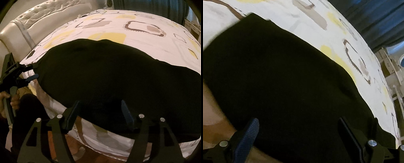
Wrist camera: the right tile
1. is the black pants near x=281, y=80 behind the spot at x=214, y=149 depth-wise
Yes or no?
Yes.
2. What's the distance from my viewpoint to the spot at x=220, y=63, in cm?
11.4 cm.
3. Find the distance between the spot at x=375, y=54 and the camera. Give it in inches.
116.4 in.
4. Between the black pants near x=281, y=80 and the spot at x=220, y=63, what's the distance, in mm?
83 mm.
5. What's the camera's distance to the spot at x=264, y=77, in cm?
14.8 cm.
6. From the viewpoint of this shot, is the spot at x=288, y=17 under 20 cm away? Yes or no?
No.
